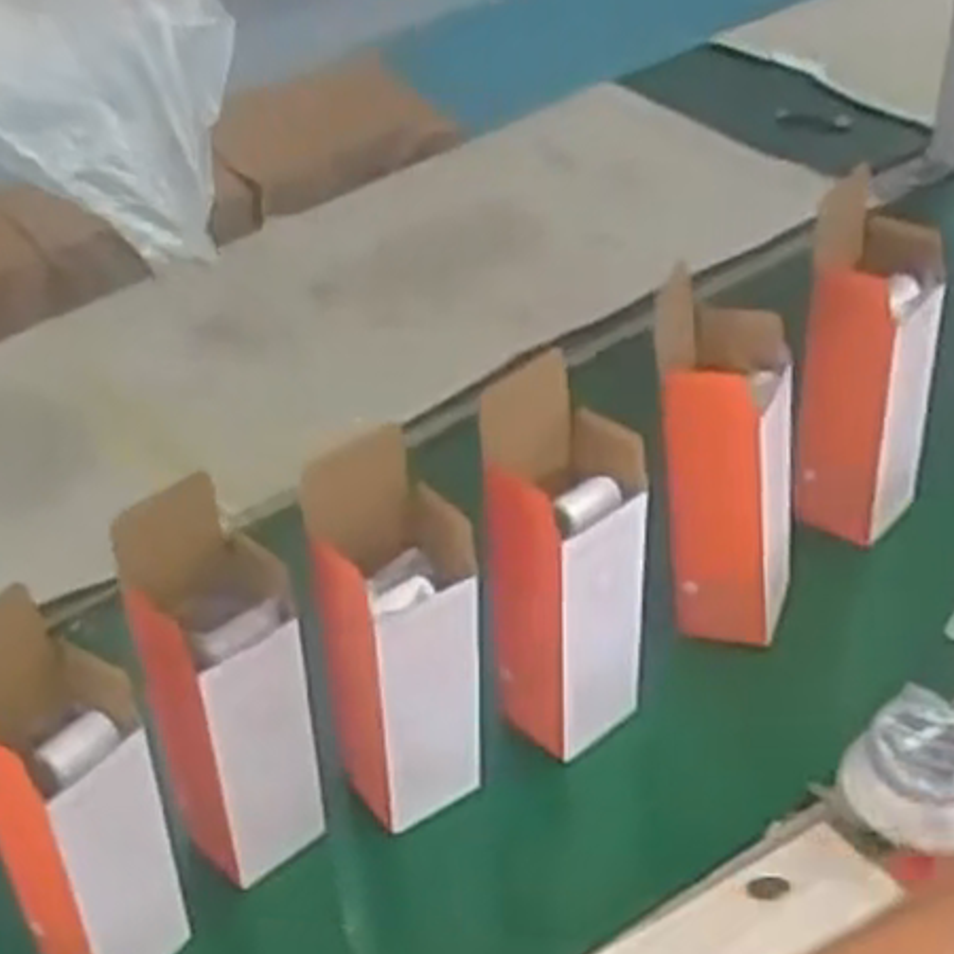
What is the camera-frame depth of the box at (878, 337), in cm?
97.2
